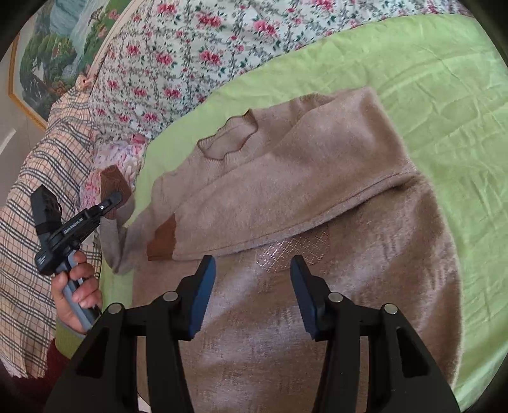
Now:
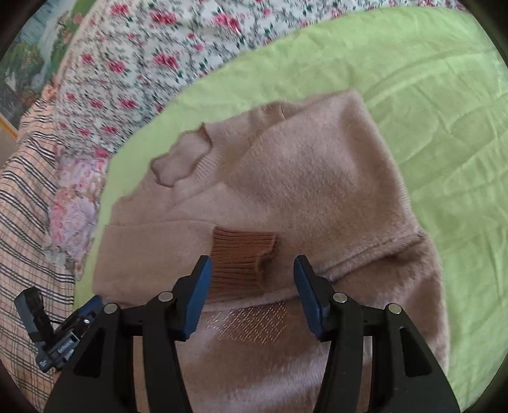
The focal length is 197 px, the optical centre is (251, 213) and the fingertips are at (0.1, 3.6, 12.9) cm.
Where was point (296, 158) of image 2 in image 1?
[330, 131]
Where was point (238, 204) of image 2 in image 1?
[284, 167]
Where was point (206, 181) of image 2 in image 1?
[254, 153]
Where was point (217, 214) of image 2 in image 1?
[267, 174]
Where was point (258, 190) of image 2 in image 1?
[301, 155]
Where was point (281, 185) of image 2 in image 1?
[319, 150]
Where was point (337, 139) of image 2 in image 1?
[359, 119]
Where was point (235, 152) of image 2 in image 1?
[278, 132]
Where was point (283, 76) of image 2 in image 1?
[313, 75]
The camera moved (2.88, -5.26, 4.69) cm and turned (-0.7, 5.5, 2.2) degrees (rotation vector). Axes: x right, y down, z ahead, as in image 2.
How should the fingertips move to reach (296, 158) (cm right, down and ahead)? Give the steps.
Match in image 1: (330, 131)
Lens distortion: too large to triangulate
Depth ≈ 15.4 cm
Right of the camera ≈ 3.6 cm
Down from the camera ≈ -4.5 cm
From the fingertips = (right, down, depth) - fingertips = (3.6, -4.5, 15.4) - (0.1, 3.6, 12.9) = (3.5, -8.1, 2.5) cm
Between the fingers? no
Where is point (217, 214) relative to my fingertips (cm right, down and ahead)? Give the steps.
Match in image 1: (267, 174)
Lens distortion: small
With the camera's turn undone = (267, 174) rotated by (0.7, -5.5, -2.2) degrees = (247, 171)
Parallax in y = 171 - 214 = -43 px
Pixels from centre = 171 - 213 = -42 px
Depth = (focal length · move down - pixels from centre · move ahead) / parallax = (197 · (-5.26) - (-42) · 4.69) / (-43) = (-1036.22 - (-196.98)) / (-43) = -839.24 / (-43) = 19.5 cm
Right of the camera ≈ -3.5 cm
Down from the camera ≈ 0.2 cm
From the fingertips = (right, down, depth) - fingertips = (-3.5, 0.2, 19.5) - (0.1, 3.6, 12.9) = (-3.6, -3.4, 6.6) cm
Between the fingers? no
